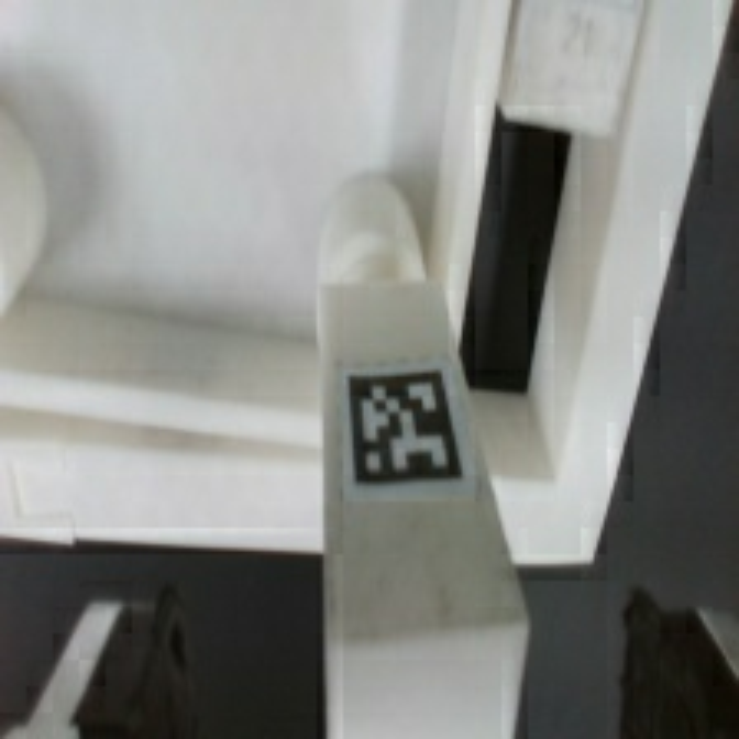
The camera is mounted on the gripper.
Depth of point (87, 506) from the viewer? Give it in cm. about 15.7 centimetres
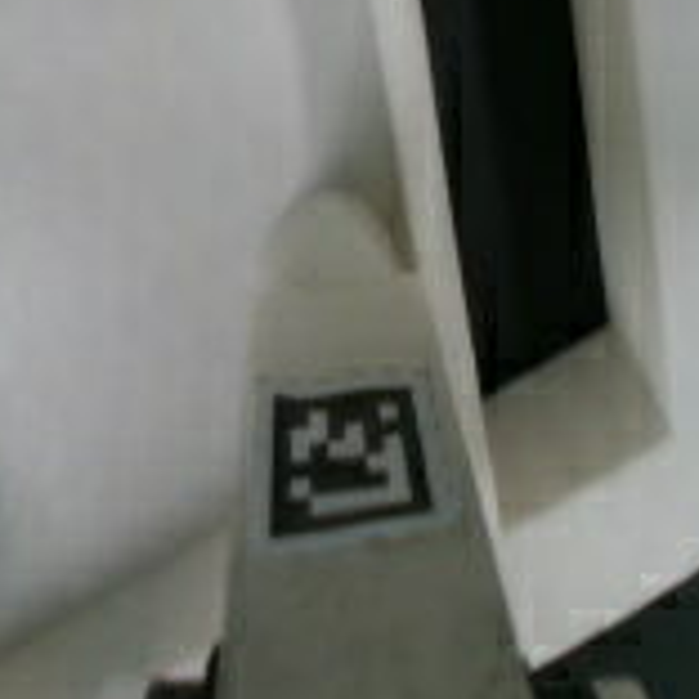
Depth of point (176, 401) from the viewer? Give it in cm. about 15.3 centimetres
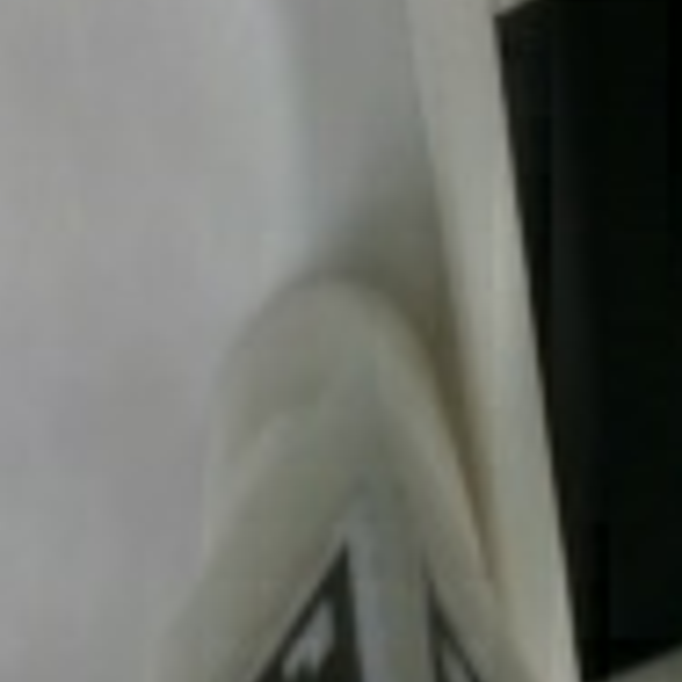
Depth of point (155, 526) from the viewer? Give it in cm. about 15.4 centimetres
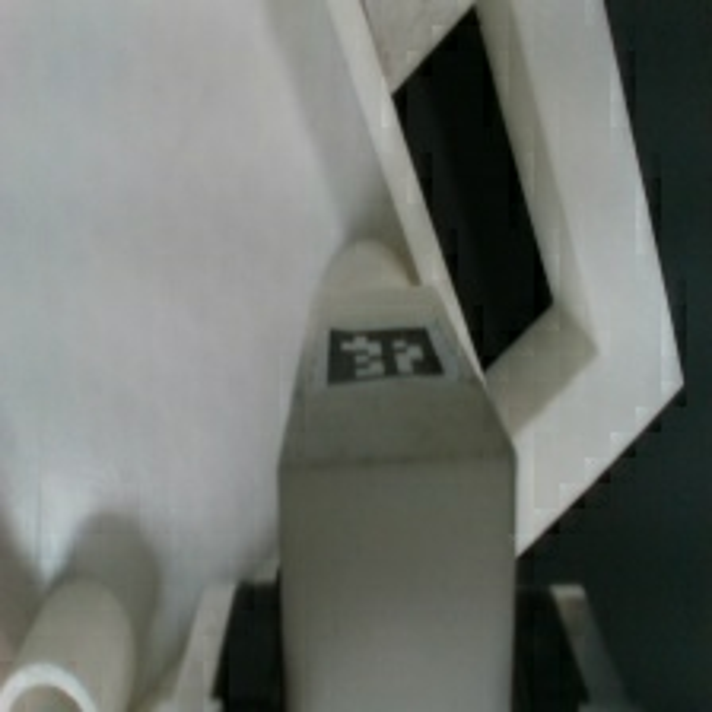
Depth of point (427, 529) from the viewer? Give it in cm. about 6.4 centimetres
